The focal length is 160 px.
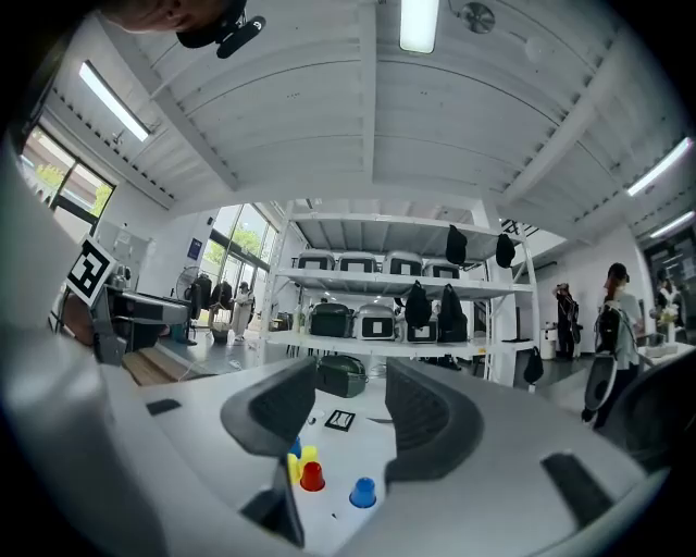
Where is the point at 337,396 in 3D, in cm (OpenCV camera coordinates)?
(-9.5, 77.1, 93.4)

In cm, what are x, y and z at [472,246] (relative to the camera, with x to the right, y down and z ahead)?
(107.0, -28.3, 126.1)

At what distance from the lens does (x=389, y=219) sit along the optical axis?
1079 mm

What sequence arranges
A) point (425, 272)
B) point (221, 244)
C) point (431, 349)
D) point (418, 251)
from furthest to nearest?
point (221, 244), point (418, 251), point (425, 272), point (431, 349)

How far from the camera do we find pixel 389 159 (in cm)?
159.8

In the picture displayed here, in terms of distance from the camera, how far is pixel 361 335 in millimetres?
1142

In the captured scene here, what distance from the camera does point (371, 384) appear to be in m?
1.197

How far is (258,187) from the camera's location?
6.573 ft

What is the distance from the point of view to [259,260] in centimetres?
566.8

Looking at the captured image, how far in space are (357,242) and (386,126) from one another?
1188 mm

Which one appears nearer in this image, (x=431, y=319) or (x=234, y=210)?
(x=431, y=319)

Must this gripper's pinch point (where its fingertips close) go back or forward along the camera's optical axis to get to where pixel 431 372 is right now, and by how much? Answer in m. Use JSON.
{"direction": "back", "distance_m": 0.028}

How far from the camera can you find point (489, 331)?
1.379 meters

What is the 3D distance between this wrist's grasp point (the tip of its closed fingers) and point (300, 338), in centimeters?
91.7

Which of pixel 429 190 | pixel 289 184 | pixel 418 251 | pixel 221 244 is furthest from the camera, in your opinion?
pixel 221 244

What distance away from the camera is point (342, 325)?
117.6cm

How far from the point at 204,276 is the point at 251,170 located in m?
2.965

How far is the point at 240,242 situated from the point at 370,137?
5189mm

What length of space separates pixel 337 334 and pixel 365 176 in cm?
172.3

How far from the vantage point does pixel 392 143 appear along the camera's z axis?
1.398 m

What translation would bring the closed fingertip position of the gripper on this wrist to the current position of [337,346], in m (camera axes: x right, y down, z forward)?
(-0.076, 0.335, 0.785)

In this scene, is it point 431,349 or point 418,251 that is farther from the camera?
point 418,251

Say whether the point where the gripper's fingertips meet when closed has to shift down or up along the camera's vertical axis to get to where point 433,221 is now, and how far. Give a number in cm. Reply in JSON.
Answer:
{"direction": "up", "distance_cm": 45.5}

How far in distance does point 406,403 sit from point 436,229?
1.262m

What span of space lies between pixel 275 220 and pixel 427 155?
6.144 meters

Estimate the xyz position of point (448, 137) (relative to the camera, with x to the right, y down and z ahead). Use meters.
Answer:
(0.966, -1.411, 1.204)
